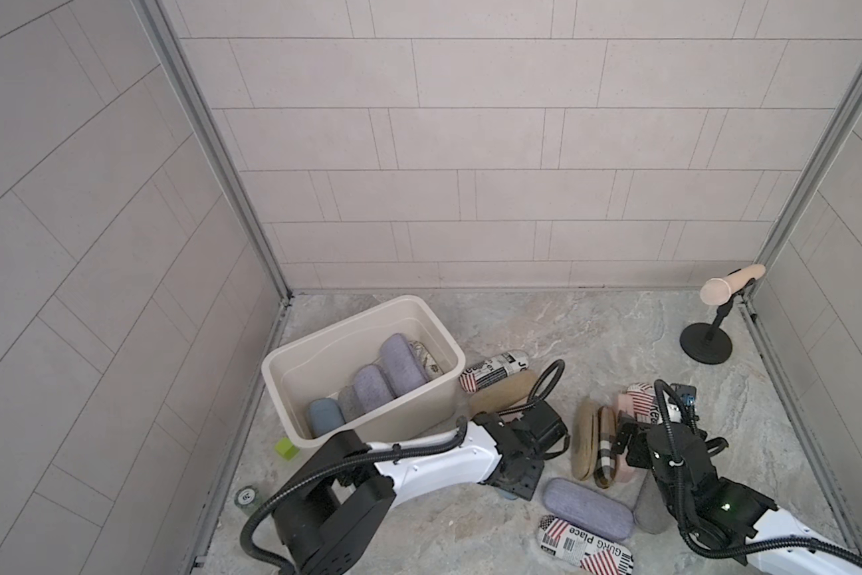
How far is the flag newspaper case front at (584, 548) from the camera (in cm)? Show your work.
Edge pixels: (538, 525), (631, 572)
Real span ≈ 16.3 cm
Span in pixels = √((631 - 538)² + (572 - 525)²) = 104 px
Focal length ≈ 490 px
Depth = focal length × real span / span in pixels = 490 × 16.3 / 104 = 76.8 cm
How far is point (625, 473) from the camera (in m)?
0.862
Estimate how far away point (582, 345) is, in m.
1.122
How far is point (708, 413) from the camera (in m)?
1.008
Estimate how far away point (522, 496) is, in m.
0.778
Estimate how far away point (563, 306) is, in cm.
119.7
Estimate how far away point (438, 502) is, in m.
0.884
